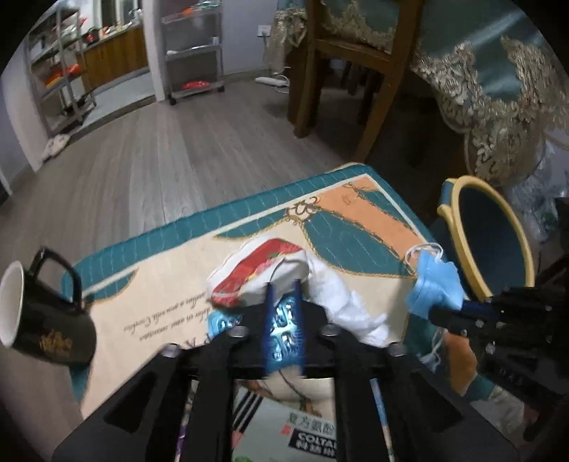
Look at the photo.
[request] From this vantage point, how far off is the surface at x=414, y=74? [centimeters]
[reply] 33.0 cm
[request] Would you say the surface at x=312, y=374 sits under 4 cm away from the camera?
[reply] No
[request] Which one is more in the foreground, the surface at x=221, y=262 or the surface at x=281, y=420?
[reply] The surface at x=281, y=420
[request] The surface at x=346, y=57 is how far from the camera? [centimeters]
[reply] 42.5 cm
